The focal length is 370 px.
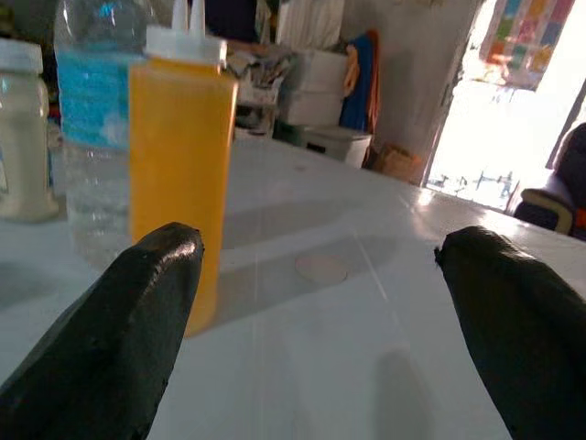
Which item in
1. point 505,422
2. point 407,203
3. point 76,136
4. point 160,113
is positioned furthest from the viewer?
point 407,203

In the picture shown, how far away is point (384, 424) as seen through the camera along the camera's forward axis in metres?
0.180

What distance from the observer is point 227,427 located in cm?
16.4

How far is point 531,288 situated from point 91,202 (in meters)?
0.243

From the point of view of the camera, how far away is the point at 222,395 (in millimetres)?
179

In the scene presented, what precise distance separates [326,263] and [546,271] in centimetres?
25.7

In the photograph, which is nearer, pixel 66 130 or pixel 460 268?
pixel 460 268

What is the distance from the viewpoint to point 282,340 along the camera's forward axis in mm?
223

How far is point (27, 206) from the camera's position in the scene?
0.959 ft

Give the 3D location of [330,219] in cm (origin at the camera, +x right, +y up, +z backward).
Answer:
(4.3, -0.4, -42.4)

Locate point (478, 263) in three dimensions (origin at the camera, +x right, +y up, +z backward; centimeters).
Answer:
(4.2, -1.1, -8.4)

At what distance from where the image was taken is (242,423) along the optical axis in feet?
0.547

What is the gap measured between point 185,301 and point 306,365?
0.462 ft

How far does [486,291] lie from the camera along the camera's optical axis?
79mm

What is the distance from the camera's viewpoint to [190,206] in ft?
0.587

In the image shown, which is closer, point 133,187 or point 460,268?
point 460,268

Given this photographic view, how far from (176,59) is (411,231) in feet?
1.121

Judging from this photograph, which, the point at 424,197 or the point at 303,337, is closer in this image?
the point at 303,337

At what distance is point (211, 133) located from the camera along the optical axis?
16.9 centimetres

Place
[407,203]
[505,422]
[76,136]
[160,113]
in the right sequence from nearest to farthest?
1. [505,422]
2. [160,113]
3. [76,136]
4. [407,203]

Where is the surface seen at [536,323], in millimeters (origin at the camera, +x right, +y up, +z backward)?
(43, -19, -65)

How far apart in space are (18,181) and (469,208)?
0.548m

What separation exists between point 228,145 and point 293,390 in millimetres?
128
